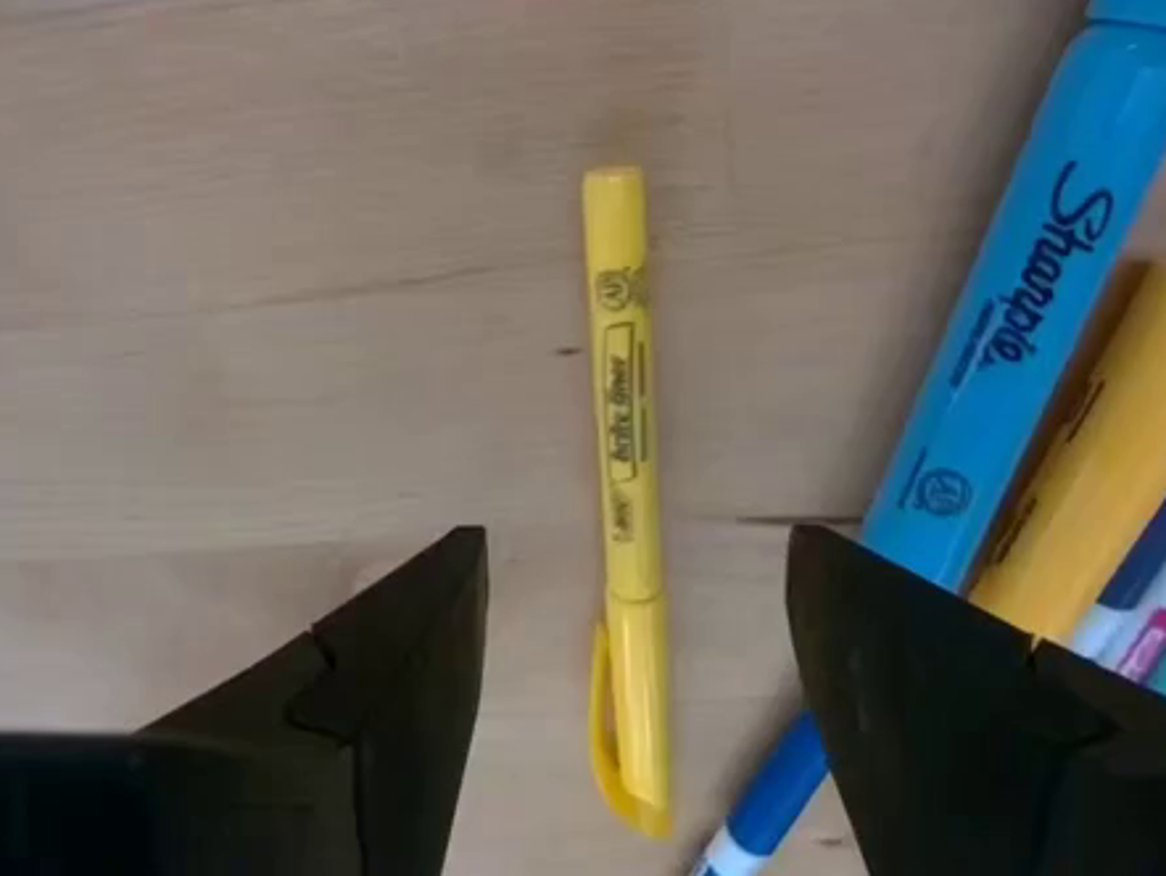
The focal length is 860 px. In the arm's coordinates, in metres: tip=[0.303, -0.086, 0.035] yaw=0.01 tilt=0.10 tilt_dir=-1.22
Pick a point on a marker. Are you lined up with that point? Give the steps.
Marker: at (626, 484)
Going straight down, the gripper lands at: (586, 429)
Error right in the picture ≈ 0.007 m
Error up in the picture ≈ -0.009 m
Picture right, in the arm's axes = (cos(yaw), sin(yaw)) = (cos(0.01), sin(0.01)) = (1.000, 0.010)
Picture up, in the arm's axes = (-sin(yaw), cos(yaw)) = (-0.010, 1.000)
Move = error right × picture right + error up × picture up = 0.007 × (1.000, 0.010) + (-0.009) × (-0.010, 1.000) = (0.007, -0.009) m
Target = tip + move = (0.303, -0.086) + (0.007, -0.009) = (0.310, -0.095) m
Length of the move = √(0.007² + (-0.009)²) = 0.011 m
Lined up (within 0.02 m)? 0.011 < 0.02, so yes
